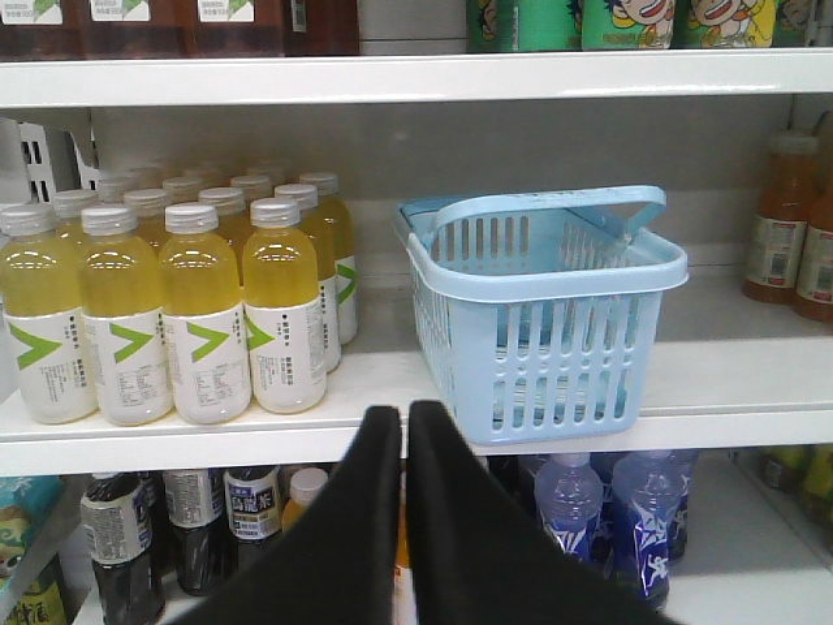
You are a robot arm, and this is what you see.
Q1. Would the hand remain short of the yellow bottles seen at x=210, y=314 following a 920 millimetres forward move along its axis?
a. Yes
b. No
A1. b

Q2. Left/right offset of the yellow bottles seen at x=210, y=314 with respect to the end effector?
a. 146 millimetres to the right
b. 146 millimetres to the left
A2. b

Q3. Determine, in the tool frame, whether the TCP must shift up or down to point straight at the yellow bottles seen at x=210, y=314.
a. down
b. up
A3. a

